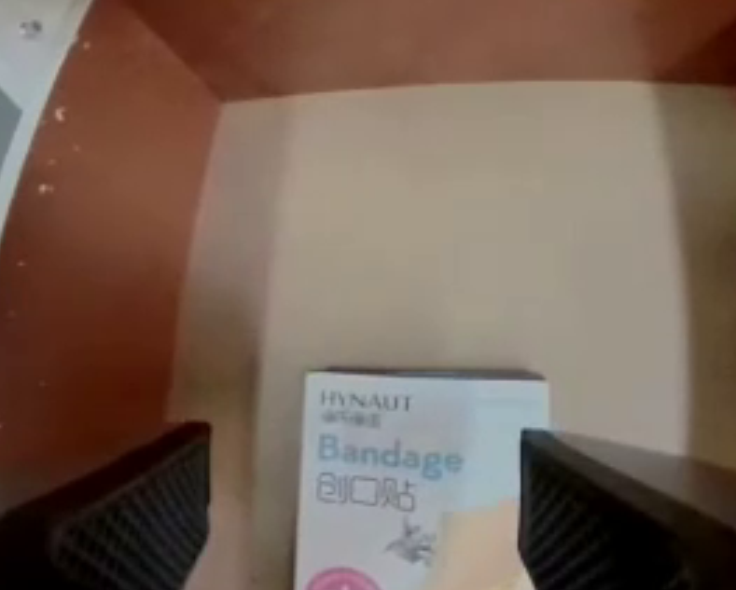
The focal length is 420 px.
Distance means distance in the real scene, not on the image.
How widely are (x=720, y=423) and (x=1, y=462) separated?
0.307m

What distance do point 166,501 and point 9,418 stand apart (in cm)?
11.1

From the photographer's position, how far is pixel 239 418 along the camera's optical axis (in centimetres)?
21.5

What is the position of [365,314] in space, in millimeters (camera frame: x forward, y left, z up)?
(209, 1, -10)

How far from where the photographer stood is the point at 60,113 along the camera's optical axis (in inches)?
5.51

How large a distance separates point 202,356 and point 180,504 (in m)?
0.152

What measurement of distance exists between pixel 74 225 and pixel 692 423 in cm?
28.7

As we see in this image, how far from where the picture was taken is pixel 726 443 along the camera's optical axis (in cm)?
16.4

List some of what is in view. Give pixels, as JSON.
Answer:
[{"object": "box", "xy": [421, 569]}]

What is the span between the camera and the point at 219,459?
0.697ft

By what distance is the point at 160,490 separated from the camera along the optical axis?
0.073 meters

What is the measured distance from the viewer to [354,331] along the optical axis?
0.209 metres

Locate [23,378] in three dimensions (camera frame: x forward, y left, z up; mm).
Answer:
(138, 131, -36)

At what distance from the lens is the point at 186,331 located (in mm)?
227

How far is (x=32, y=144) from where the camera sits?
5.16 inches
